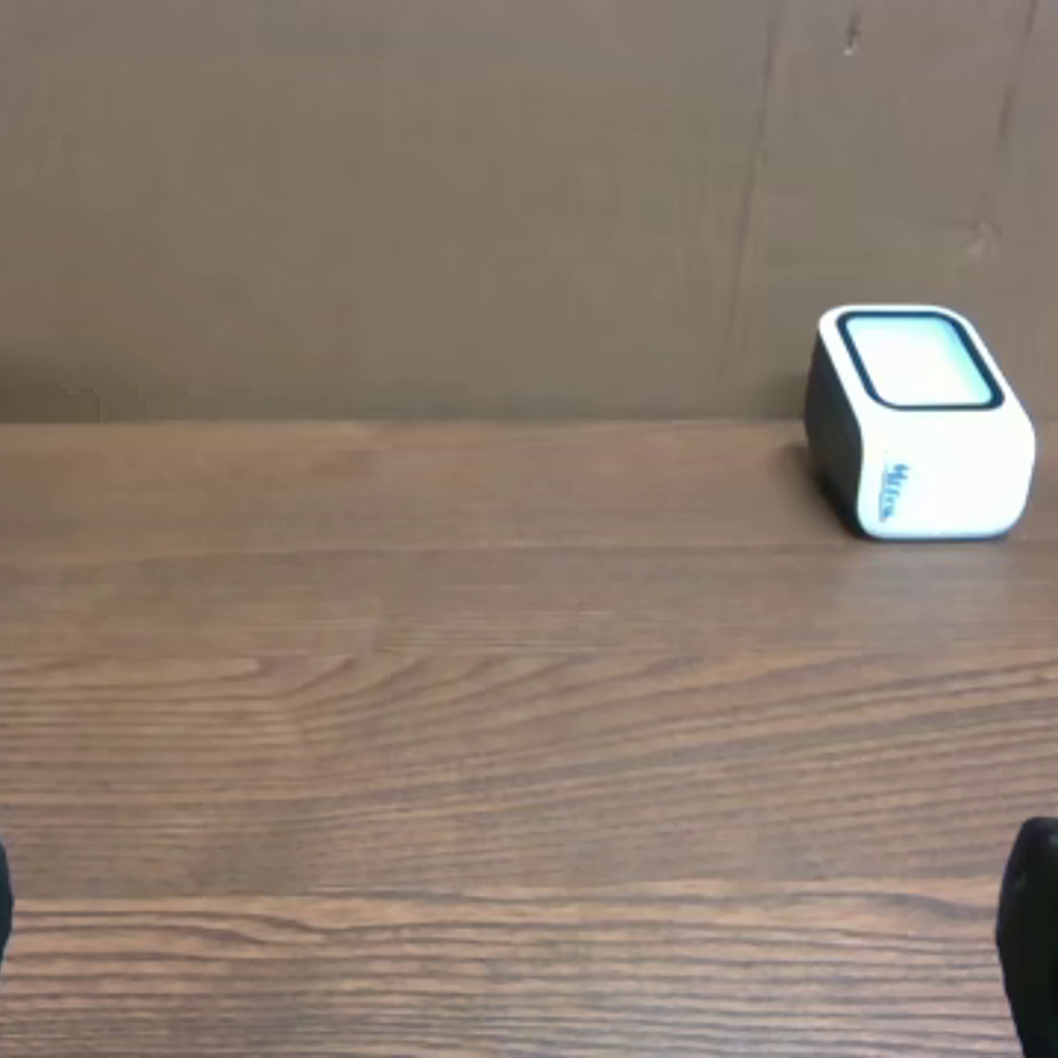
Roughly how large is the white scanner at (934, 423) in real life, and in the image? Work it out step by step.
Real size ~ 11.1 cm
Edges: (806, 423), (1033, 423)
Apparent size = 1033 - 806 = 227 px
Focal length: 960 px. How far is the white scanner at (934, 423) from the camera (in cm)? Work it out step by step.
Depth = focal length * real size / apparent size = 960 * 11.1 / 227 = 46.9 cm
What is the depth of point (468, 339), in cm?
60.4
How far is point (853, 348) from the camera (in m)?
0.502
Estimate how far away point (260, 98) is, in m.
0.537
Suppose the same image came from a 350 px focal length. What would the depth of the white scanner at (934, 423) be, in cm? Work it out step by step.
Depth = focal length * real size / apparent size = 350 * 11.1 / 227 = 17.1 cm
